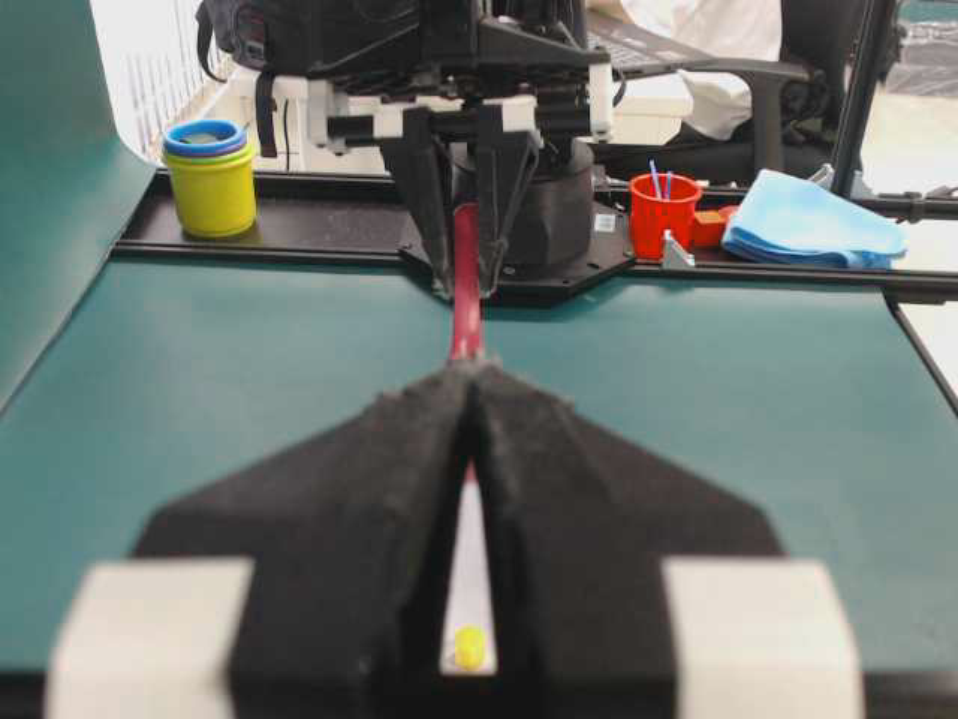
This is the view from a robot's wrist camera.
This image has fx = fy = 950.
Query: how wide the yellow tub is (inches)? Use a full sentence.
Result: The yellow tub is roughly 2.7 inches across.
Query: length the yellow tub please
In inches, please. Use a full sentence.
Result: The estimated length of the yellow tub is 4.3 inches.
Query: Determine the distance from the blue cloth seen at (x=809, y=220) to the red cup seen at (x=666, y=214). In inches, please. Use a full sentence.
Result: The distance from the blue cloth to the red cup is 5.8 inches.
